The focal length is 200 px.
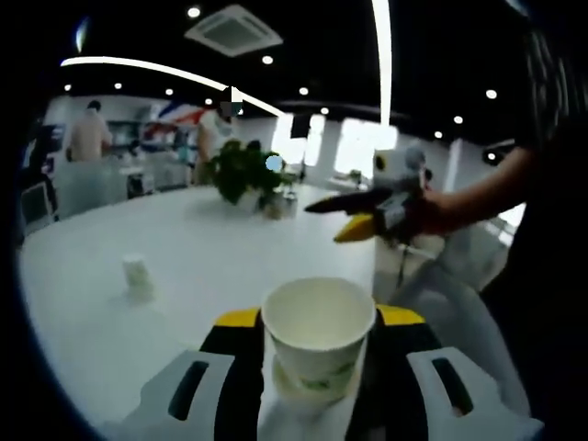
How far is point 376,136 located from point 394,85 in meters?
1.954

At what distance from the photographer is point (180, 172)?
2.062 metres

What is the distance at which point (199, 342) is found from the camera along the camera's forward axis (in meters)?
0.210

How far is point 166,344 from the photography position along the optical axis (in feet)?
0.588

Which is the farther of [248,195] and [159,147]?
[159,147]

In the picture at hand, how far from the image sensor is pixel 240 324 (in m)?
0.086

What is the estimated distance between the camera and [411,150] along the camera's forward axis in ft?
0.794

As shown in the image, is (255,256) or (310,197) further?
(310,197)

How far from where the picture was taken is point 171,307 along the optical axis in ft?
0.816

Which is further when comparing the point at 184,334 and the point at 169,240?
the point at 169,240

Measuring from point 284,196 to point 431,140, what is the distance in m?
5.300

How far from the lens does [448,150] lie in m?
4.176

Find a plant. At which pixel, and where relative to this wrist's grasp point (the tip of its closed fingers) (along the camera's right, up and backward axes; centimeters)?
(243, 175), offset (-26.4, 24.1, -57.2)

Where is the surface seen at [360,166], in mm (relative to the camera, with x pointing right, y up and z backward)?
(1250, 1580, -4969)

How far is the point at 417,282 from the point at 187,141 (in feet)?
14.412

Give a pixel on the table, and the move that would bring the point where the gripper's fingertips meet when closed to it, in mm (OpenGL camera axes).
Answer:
(211,248), offset (-271, -10, -347)

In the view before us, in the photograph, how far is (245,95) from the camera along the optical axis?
13.054 ft

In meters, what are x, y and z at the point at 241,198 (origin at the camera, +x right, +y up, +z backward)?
(-0.297, 0.111, -0.759)

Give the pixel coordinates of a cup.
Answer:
(320,338)

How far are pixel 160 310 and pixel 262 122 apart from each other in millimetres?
6192
